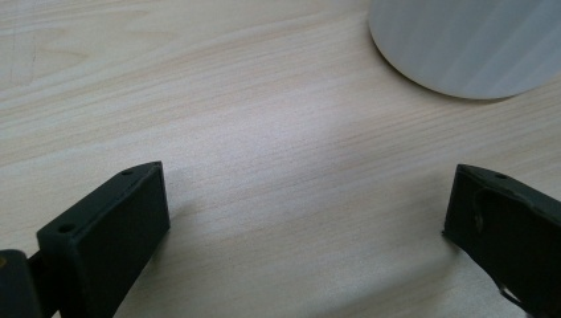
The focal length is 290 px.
Quick one: point (486,244) nearer the lens than point (160,135)?
=> yes
Quick one: point (195,178) nearer the lens than point (118,65)?
=> yes
Quick one: point (293,130) nearer the lens than point (52,41)?
=> yes
